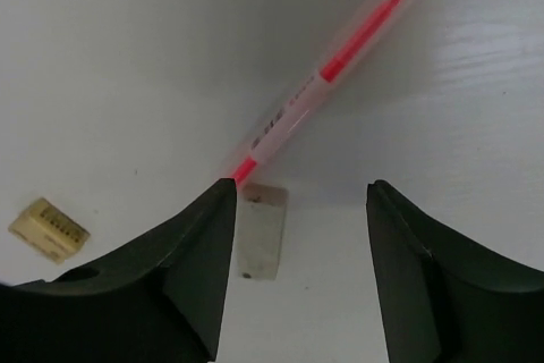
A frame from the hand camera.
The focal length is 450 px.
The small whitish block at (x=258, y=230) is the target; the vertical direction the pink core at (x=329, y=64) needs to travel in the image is down.
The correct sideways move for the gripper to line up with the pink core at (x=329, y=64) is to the right.
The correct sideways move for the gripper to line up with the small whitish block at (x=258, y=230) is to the left.
